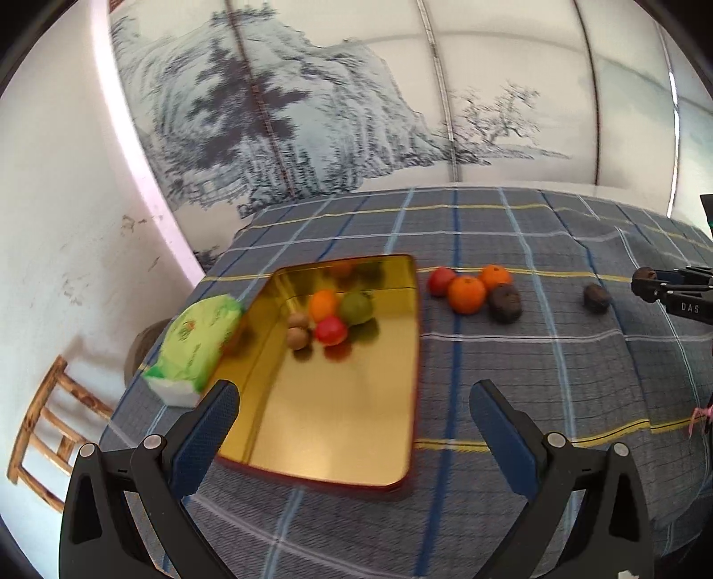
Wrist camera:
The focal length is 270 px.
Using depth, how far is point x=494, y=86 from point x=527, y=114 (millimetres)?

122 mm

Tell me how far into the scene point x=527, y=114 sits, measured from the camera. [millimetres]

512 mm

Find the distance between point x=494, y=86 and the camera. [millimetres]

491 mm

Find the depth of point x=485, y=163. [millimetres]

650 mm

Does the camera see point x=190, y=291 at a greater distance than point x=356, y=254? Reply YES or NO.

YES

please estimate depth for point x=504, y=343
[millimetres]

233 mm

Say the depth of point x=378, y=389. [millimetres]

233 mm

